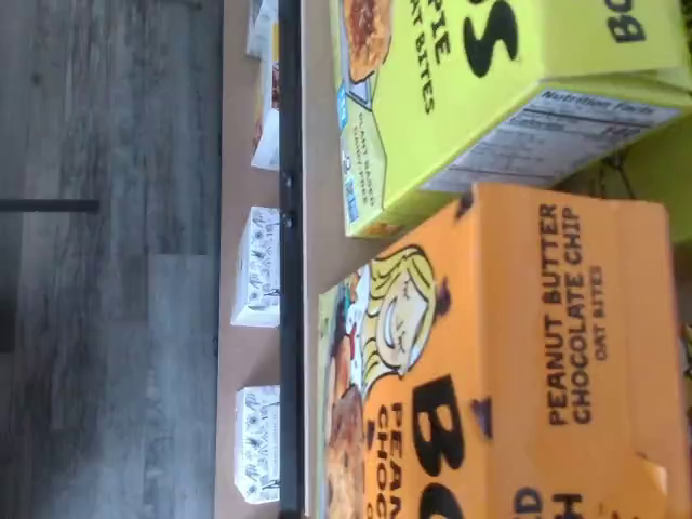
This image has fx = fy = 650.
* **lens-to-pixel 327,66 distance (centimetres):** 31
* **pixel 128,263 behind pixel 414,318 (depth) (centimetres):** 79
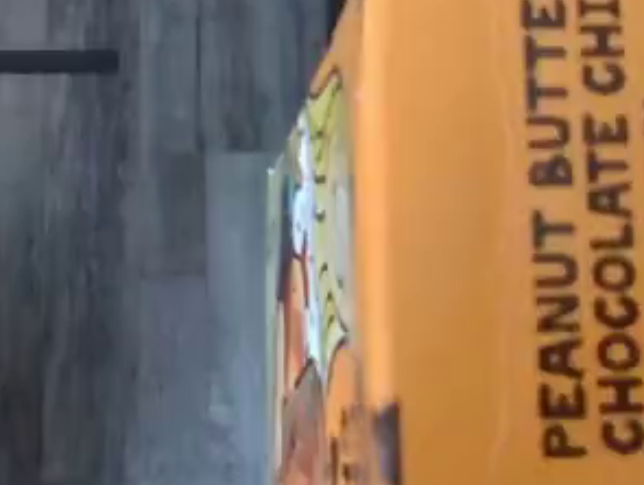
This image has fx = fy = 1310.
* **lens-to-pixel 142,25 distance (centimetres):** 103
